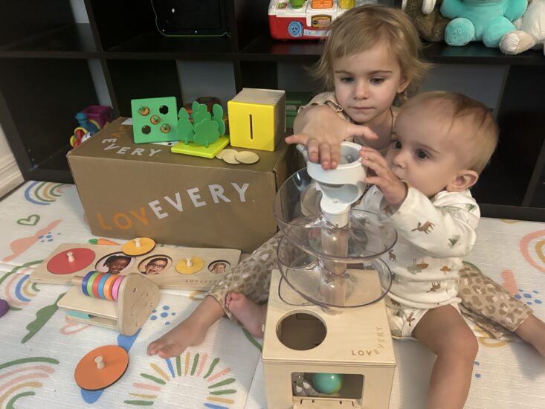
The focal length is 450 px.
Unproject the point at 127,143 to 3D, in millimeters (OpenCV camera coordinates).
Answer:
(-351, -147, 1096)

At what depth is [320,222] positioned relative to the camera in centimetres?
68

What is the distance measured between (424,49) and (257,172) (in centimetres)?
50

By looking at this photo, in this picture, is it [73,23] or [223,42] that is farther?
[73,23]

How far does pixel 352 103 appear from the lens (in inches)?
35.8

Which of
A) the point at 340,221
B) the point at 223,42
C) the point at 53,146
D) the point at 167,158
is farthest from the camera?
the point at 53,146

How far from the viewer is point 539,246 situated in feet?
3.55

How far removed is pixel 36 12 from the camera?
4.47ft

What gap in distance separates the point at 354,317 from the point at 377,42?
20.2 inches

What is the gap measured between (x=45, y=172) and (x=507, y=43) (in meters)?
1.32

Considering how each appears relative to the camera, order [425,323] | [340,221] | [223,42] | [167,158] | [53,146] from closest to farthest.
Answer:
[340,221]
[425,323]
[167,158]
[223,42]
[53,146]

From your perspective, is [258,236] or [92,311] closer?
[92,311]

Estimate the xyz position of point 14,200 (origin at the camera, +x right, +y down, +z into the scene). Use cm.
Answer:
(-76, -1, 134)

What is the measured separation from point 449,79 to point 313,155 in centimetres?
98

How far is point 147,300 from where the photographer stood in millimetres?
920

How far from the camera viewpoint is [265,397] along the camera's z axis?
29.2 inches

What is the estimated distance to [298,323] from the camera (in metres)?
0.76

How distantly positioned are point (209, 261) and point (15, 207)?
0.65 metres

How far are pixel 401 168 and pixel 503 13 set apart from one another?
0.59 metres

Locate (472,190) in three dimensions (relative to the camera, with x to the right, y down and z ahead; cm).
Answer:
(55, -4, 124)

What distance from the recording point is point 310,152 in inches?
23.0

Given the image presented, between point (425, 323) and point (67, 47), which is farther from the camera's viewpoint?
point (67, 47)

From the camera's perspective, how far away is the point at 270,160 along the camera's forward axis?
100 cm
